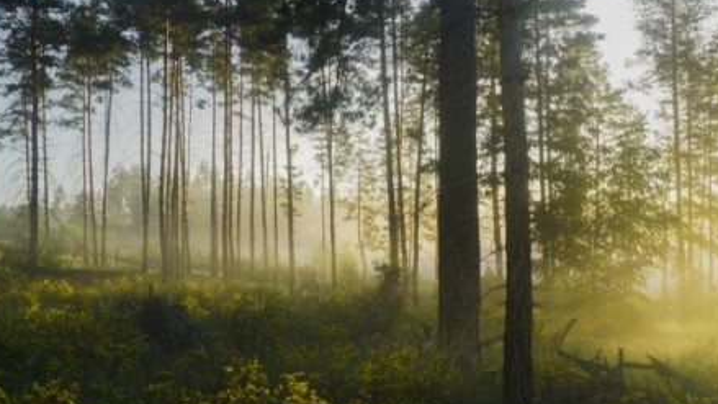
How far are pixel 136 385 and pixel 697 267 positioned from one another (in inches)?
1195

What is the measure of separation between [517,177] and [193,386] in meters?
3.63

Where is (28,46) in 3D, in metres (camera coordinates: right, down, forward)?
(-11.89, -5.58, 22.24)

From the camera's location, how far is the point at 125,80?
3055 centimetres

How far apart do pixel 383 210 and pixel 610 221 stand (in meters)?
22.8

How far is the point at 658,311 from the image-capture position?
23011mm

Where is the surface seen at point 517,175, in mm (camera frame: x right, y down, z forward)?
(1388, -245, 5826)

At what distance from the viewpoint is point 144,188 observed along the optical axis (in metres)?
27.7

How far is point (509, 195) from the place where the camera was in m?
5.82

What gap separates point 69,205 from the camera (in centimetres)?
7529

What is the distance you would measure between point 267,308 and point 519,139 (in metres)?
5.50

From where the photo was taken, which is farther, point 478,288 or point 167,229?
point 167,229

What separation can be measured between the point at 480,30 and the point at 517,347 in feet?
29.4

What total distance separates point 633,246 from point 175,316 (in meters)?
11.8

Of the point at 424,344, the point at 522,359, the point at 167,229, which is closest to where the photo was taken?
the point at 522,359

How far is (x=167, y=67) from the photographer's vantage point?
86.2 ft

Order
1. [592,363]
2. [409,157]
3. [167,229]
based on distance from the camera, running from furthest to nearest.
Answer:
[409,157] > [167,229] > [592,363]

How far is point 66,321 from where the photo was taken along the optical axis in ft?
28.3

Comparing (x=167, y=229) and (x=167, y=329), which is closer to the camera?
(x=167, y=329)

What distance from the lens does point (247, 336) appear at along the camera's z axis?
30.9 feet

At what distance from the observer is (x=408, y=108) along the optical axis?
97.3 ft

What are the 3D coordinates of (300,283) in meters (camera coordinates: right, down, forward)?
(-2.90, 3.89, 31.92)
